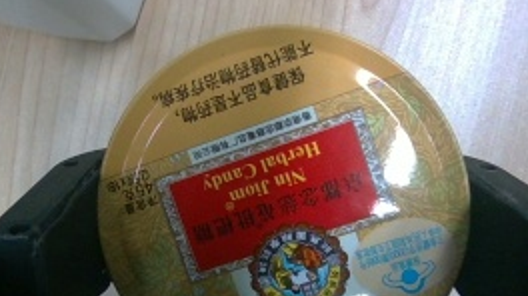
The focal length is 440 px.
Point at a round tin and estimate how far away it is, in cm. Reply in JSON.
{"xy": [283, 193], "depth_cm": 7.8}
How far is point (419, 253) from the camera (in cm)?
7.8
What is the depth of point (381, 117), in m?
0.08
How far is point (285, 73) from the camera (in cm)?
7.7
